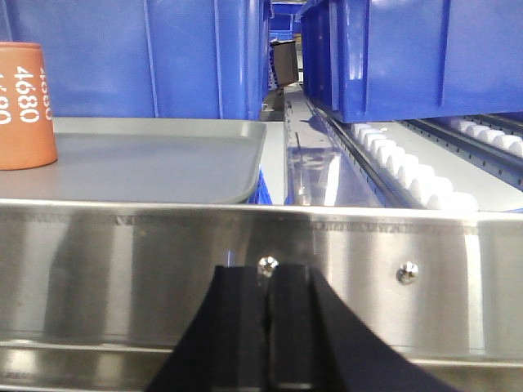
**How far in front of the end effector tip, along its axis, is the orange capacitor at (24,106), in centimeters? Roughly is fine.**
17 cm.

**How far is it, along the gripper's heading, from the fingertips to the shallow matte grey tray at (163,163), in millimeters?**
195 mm.

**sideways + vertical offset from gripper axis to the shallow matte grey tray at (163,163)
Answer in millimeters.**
Left 73 mm; down 27 mm.

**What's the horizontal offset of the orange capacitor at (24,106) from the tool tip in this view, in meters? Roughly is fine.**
Left 0.15 m.

